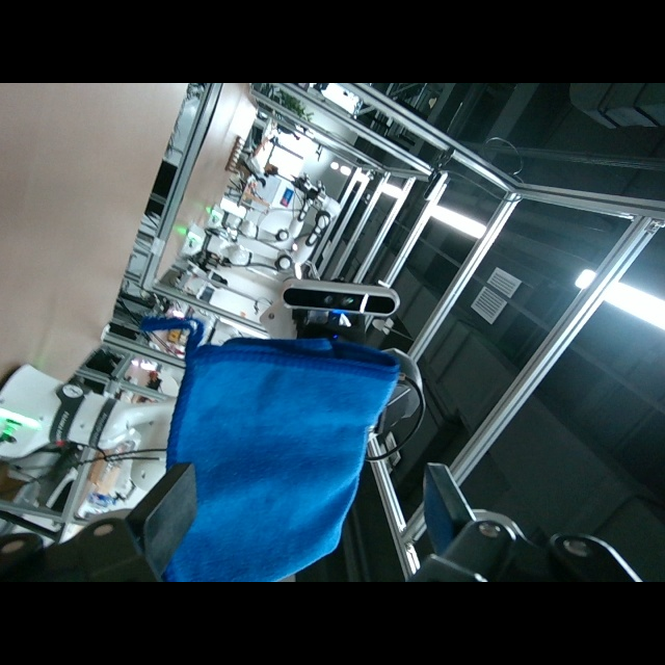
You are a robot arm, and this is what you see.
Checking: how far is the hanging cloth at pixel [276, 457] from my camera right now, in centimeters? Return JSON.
{"value_cm": 19.5}
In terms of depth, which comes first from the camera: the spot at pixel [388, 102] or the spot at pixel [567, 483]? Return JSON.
{"value": "spot at pixel [388, 102]"}
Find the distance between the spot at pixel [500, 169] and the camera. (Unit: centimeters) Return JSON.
{"value_cm": 135.9}
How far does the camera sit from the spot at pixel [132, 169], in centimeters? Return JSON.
{"value_cm": 108.1}
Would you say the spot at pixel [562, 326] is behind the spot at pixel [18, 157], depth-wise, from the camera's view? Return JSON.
{"value": true}
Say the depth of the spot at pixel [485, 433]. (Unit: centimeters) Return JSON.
{"value_cm": 109.0}
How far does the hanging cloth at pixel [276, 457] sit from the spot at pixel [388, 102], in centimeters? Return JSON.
{"value_cm": 133.3}
